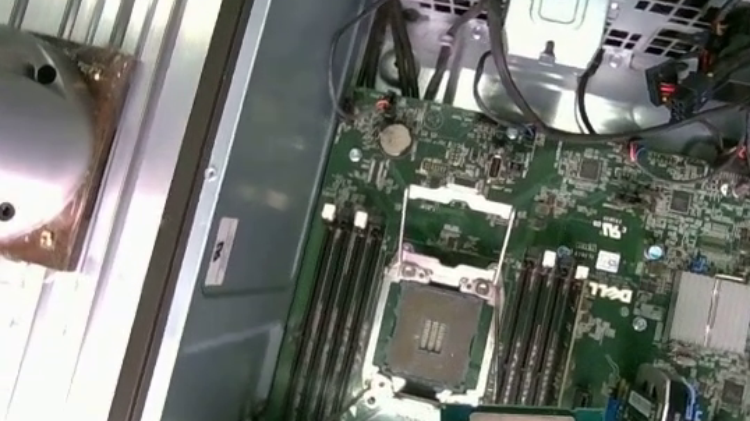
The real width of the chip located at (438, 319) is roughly 1.9 inches.
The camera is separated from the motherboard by 13.4 inches.
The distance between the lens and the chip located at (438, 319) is 13.3 inches.
